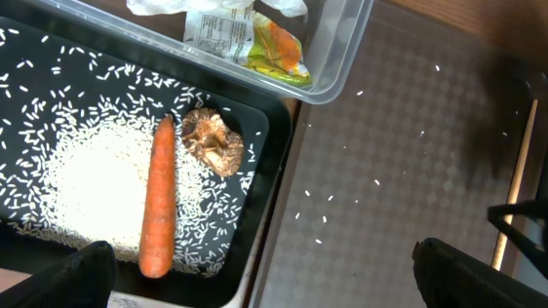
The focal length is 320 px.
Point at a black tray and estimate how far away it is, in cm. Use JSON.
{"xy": [13, 251], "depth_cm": 24.9}
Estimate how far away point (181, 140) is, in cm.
27.9
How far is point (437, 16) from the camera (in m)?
0.344
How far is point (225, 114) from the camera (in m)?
0.293
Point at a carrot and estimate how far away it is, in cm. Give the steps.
Pixel: (160, 209)
Edges: (154, 276), (168, 119)
Apparent size = √((168 − 154)² + (276 − 119)²) = 158 px
Actual size ≈ 13.1 cm
Depth = focal length × actual size ÷ apparent size = 320 × 13.1 ÷ 158 = 26.5 cm
